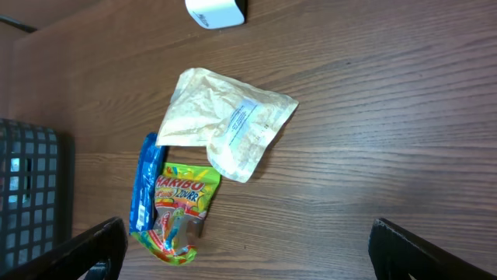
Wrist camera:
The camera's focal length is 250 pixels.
<question>Suppose this picture is shown in an ordinary, unmirrored preview. Does the barcode appear on the right or left side of the packet @ (227, 116)?</question>
<answer>left</answer>
<question>Within the frame, could more equal-width items be lined up side by side to the right of the barcode than to its left?</question>
<answer>yes</answer>
<question>Sweeping upward from the bottom border of the picture, would the barcode be reached after the packet @ (227, 116)?</question>
<answer>no</answer>
<question>Using the usual image convention with the origin at the top-left corner, which has a greater row index: the barcode or the packet @ (227, 116)?</question>
<answer>the barcode</answer>
